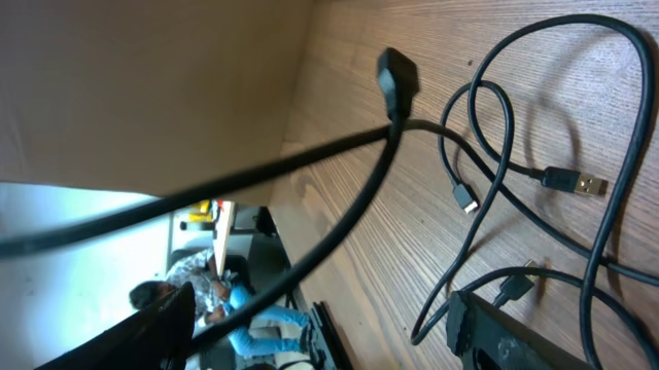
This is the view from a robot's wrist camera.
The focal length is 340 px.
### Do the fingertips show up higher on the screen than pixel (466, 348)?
yes

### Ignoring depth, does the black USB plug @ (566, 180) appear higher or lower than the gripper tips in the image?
higher

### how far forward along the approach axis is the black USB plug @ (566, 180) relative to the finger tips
13.8 centimeters

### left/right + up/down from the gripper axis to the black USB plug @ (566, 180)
right: 16.5 centimeters, down: 2.1 centimeters

